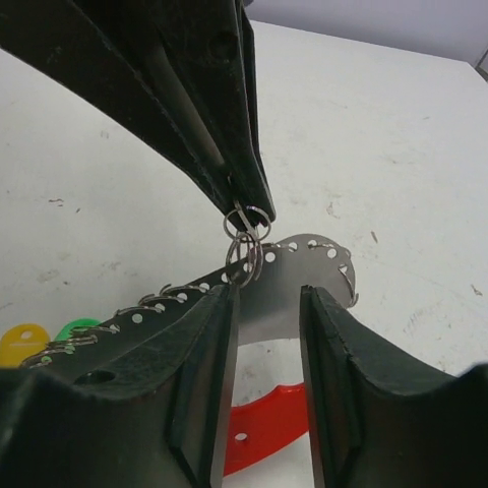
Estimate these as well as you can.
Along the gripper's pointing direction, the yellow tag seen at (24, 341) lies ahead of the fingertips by 24 mm.
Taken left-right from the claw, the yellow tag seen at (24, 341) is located 126 mm left.
